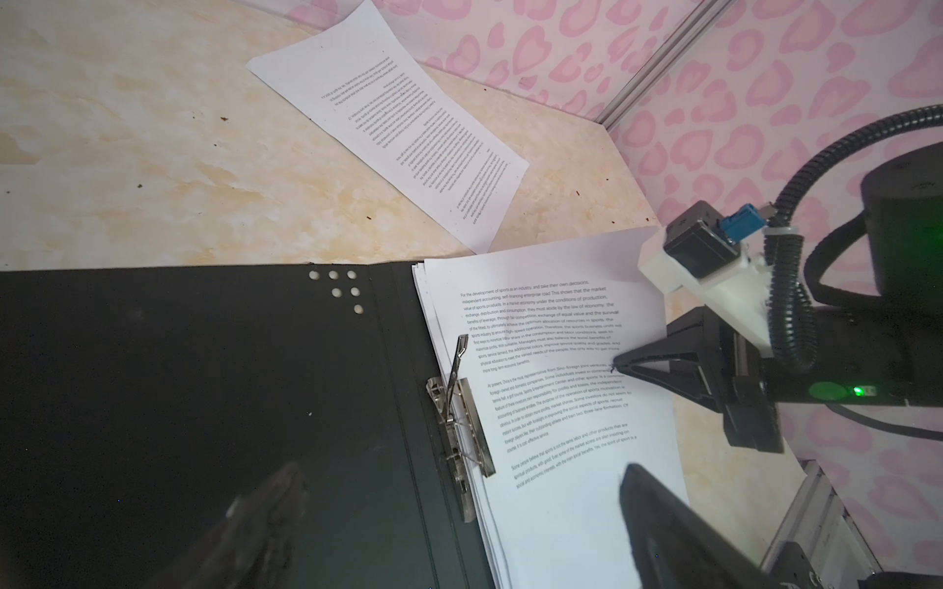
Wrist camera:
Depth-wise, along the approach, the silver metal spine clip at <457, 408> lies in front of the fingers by 131 millimeters.
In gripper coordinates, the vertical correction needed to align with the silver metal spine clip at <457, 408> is 102 millimeters down.
